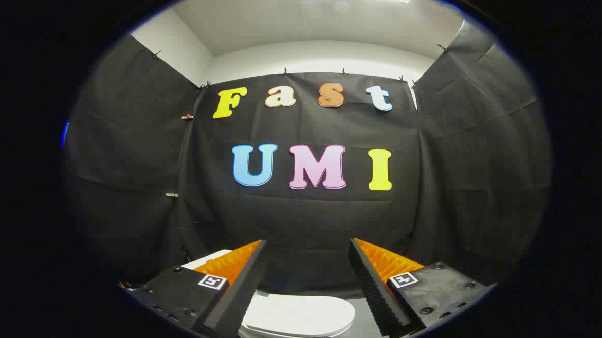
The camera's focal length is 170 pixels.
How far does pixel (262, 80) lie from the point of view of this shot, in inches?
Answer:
Looks like 54.9 inches.
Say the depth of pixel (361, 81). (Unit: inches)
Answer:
It's 49.6 inches away.
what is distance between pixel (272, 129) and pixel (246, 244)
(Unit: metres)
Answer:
0.931 metres
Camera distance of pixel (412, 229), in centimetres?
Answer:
87.3 centimetres.
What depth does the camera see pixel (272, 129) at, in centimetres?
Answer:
119.1 centimetres from the camera.
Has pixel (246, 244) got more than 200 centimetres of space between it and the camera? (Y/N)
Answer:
N
